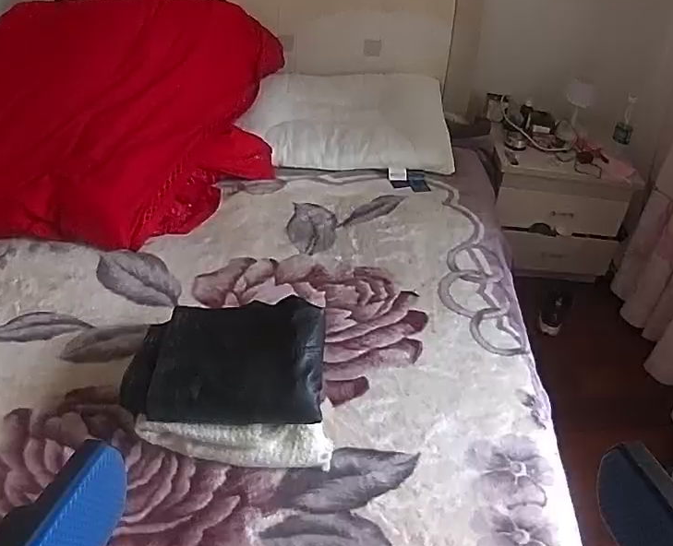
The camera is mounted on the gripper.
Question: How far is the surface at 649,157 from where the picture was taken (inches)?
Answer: about 77.1 in

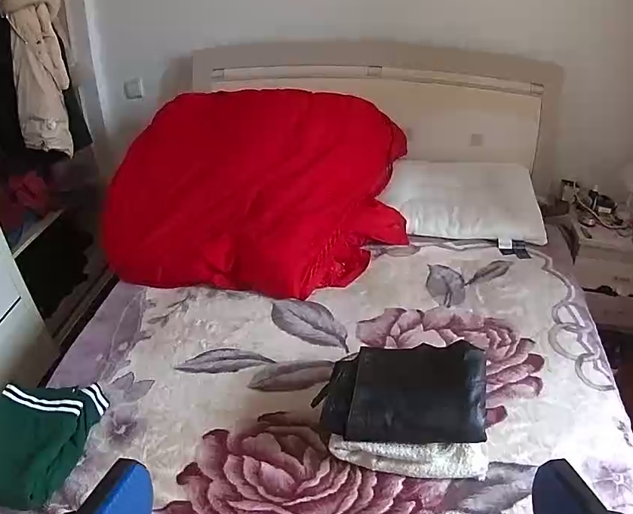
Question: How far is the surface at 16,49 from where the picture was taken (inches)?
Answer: about 60.7 in

